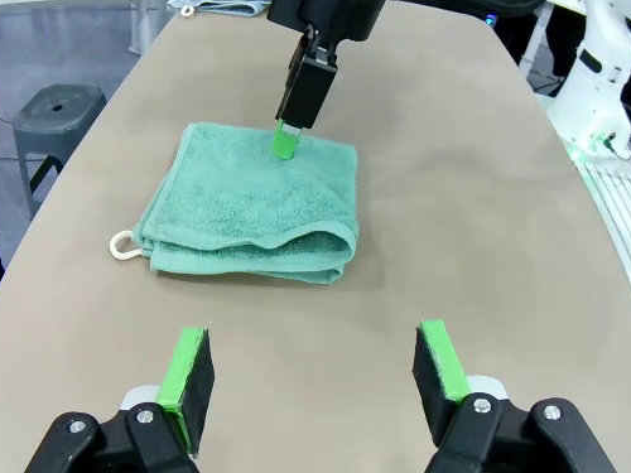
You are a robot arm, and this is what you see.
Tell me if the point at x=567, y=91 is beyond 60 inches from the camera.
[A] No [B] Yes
[A]

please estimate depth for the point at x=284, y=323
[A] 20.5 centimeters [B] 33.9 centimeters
[B]

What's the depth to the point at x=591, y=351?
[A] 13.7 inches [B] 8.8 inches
[A]

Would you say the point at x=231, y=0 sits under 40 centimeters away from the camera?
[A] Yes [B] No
[B]

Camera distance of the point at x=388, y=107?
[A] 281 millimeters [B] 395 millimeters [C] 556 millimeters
[C]

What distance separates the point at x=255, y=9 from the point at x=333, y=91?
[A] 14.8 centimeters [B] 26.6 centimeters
[B]

